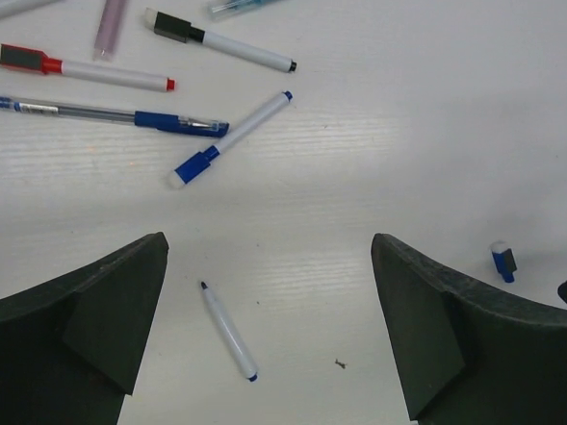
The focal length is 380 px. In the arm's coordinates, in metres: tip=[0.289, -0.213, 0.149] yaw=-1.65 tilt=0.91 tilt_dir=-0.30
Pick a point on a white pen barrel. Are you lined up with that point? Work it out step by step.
White pen barrel: at (258, 55)
Going straight down, the gripper lands at: (226, 219)
Error right in the image ~ 0.022 m
Error up in the image ~ 0.122 m
Image right, in the arm's axes = (cos(yaw), sin(yaw)) = (cos(-1.65), sin(-1.65)) = (-0.079, -0.997)
Image up, in the arm's axes = (-sin(yaw), cos(yaw)) = (0.997, -0.079)
Move = error right * image right + error up * image up = 0.022 * (-0.079, -0.997) + 0.122 * (0.997, -0.079) = (0.120, -0.032) m
New position = tip + move = (0.289, -0.213) + (0.120, -0.032) = (0.409, -0.245) m
Distance to move = sqrt(0.120**2 + (-0.032)**2) = 0.124 m
Lined up (within 0.02 m)? 0.124 >= 0.02, so no
